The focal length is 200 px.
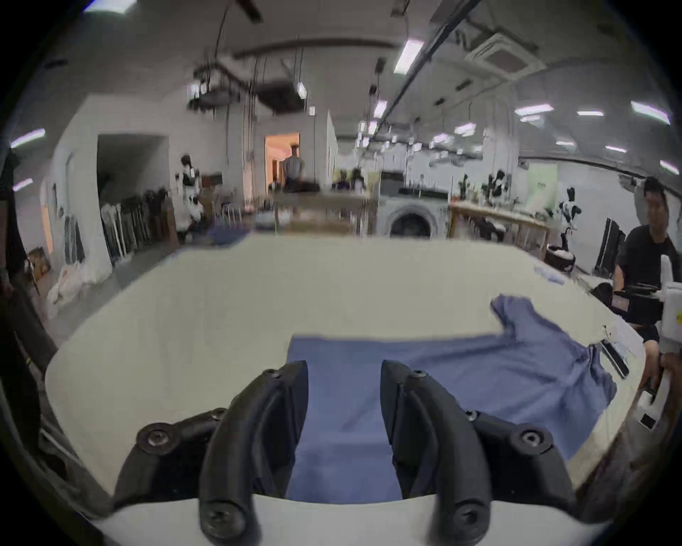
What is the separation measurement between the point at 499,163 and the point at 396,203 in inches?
247.45

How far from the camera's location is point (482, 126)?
4590mm

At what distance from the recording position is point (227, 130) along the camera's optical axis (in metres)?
4.36

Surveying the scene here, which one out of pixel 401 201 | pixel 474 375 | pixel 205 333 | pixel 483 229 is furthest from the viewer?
pixel 483 229

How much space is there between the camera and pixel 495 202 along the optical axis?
3.38 m

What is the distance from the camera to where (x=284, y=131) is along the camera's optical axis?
5.12m

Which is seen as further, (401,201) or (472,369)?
(401,201)

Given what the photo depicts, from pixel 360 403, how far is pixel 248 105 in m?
7.13

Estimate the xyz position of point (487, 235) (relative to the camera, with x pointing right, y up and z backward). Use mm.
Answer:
(3153, 832, -3583)

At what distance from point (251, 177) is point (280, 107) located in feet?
7.68

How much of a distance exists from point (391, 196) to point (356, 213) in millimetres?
407

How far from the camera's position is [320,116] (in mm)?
4934

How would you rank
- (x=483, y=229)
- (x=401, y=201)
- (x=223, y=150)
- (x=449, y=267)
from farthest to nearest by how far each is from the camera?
1. (x=223, y=150)
2. (x=483, y=229)
3. (x=401, y=201)
4. (x=449, y=267)

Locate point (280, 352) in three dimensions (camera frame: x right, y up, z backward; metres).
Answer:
(-0.102, -0.133, -0.315)

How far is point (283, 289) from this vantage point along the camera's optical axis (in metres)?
0.51

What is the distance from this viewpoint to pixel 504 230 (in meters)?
3.43

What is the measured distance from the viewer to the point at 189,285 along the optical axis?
1.624 feet

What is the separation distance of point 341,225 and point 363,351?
5.500 feet

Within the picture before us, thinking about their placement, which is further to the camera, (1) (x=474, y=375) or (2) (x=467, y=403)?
(1) (x=474, y=375)

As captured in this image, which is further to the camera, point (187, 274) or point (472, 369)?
point (187, 274)

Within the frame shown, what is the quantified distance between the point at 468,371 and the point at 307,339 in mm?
286

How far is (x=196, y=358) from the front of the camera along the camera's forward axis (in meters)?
0.28

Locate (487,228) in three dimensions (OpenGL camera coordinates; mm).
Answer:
(3105, 958, -3522)
